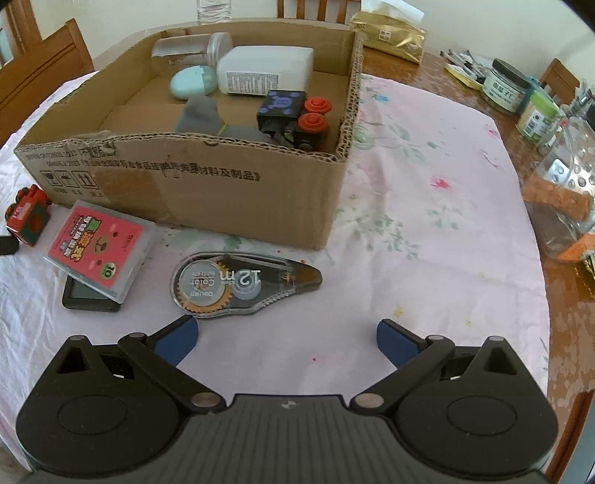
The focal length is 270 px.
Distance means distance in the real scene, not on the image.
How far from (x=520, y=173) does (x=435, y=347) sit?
0.982 feet

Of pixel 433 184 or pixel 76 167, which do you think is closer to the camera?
pixel 76 167

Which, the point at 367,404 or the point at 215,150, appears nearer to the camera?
the point at 367,404

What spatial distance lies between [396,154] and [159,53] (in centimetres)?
28.9

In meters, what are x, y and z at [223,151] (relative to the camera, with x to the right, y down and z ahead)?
(-0.027, -0.044, 0.110)

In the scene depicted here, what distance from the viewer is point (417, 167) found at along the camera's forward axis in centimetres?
21.5

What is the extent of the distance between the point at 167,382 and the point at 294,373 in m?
0.091

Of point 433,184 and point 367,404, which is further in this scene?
point 433,184

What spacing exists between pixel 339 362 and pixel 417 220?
0.117m

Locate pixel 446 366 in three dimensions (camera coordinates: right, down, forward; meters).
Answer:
(0.053, 0.037, 0.077)

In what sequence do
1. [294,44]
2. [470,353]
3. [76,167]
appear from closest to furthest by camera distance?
[470,353] → [76,167] → [294,44]

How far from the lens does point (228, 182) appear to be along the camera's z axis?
127 millimetres

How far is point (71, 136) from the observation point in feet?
0.600

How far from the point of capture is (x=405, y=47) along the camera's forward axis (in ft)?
1.087

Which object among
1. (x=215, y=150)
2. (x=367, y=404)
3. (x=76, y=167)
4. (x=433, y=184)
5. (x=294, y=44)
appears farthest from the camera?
(x=294, y=44)

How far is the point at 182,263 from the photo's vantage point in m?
0.164

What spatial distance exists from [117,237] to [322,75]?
0.278 m

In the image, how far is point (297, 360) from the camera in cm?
14.3

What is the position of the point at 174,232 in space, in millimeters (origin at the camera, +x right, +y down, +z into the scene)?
(-78, -15, 179)

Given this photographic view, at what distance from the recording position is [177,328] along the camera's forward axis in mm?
110

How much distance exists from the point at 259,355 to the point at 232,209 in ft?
0.264

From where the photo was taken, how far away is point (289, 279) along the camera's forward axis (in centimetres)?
15.7

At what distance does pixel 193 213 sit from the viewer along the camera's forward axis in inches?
6.19
